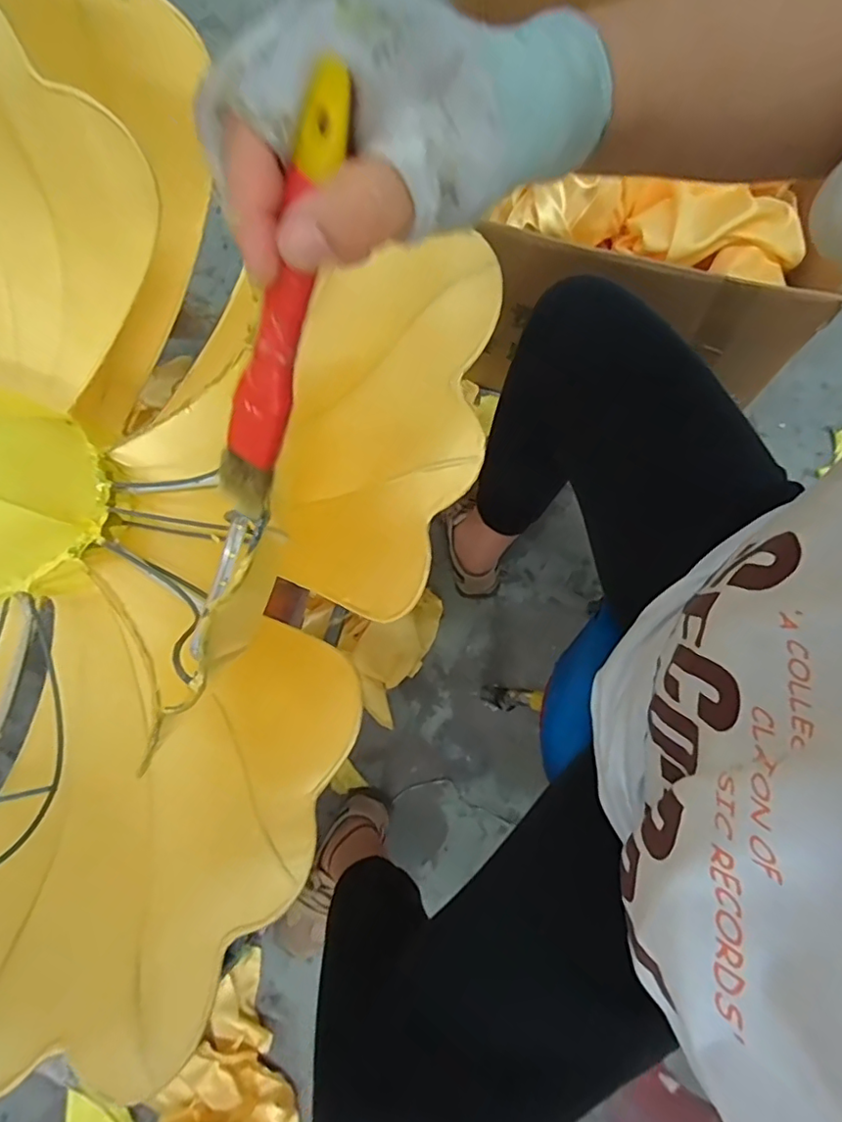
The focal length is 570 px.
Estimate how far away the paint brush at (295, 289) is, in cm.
20.8
